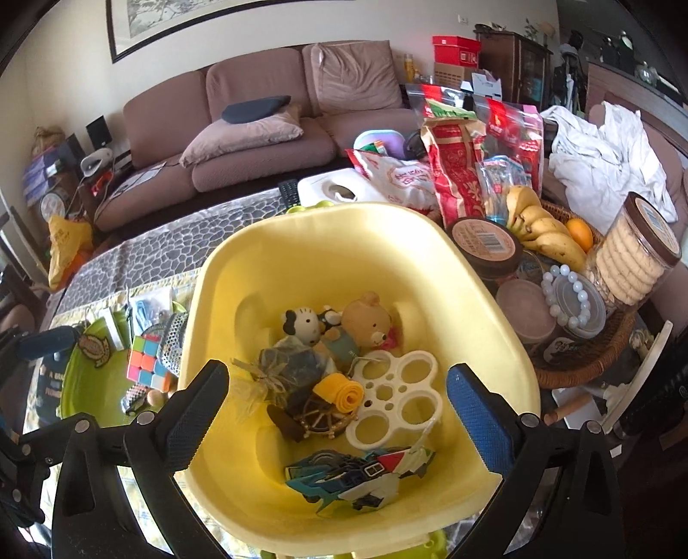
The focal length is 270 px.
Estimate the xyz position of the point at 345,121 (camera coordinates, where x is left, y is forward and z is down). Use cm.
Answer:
(-4.0, 112.1, -80.1)

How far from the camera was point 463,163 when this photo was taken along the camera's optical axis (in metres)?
0.34

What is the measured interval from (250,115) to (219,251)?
99.8 centimetres

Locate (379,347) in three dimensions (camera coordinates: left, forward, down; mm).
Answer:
(-45, 275, 66)

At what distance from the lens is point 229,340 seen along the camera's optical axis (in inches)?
8.36

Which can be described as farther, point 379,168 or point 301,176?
point 301,176

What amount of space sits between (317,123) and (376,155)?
885 mm

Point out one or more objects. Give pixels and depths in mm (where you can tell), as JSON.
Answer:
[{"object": "yellow roll", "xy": [344, 394], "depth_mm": 207}, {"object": "white ring holder", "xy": [400, 396]}, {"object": "wicker basket", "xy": [594, 361]}, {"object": "yellow tub", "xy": [473, 310], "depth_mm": 170}, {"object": "teddy bear", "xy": [366, 320], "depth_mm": 257}]

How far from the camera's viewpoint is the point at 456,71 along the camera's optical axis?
128.6 cm

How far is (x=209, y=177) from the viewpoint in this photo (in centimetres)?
94.3

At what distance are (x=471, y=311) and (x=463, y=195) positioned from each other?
0.23 meters

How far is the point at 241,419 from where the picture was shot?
18.0cm

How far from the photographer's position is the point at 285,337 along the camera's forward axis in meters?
0.28

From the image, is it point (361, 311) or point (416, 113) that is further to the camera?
point (416, 113)

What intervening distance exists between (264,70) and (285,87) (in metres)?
0.18

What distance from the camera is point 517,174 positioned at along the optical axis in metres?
0.34

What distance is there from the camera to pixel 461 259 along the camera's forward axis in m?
0.19

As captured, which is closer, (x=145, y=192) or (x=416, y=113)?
(x=416, y=113)
